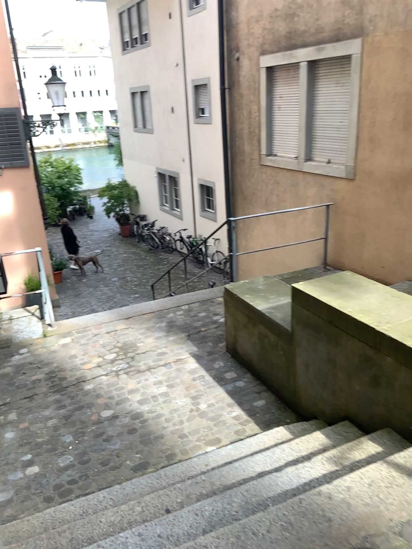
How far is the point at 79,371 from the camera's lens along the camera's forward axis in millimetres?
4051

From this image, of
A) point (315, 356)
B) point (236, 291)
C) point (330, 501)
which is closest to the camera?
point (330, 501)

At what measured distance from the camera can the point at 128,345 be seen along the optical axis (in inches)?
176

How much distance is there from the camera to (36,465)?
298 centimetres

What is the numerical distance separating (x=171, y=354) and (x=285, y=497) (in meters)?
2.42

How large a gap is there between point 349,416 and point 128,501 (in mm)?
1391

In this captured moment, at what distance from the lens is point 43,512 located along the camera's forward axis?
242 centimetres

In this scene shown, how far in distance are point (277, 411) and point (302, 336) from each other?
2.16ft

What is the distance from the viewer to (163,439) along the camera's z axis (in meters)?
3.13

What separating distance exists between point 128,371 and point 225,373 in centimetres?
85

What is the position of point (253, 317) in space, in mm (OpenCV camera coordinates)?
(372, 378, 3547)

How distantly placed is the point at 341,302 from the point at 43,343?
310 centimetres

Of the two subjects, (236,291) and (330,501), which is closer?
(330,501)

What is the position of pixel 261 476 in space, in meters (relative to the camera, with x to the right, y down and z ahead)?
(0.28, 1.02, 2.26)

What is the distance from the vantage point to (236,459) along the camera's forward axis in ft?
8.50

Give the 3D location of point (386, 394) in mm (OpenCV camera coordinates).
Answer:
(960, 669, 2432)

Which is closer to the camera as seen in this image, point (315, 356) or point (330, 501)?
point (330, 501)

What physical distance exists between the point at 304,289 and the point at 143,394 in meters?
1.62

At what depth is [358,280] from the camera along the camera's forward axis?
303 centimetres

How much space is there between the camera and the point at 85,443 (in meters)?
3.15

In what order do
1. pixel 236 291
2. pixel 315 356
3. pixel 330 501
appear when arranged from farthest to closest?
pixel 236 291, pixel 315 356, pixel 330 501

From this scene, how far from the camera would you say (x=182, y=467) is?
273cm
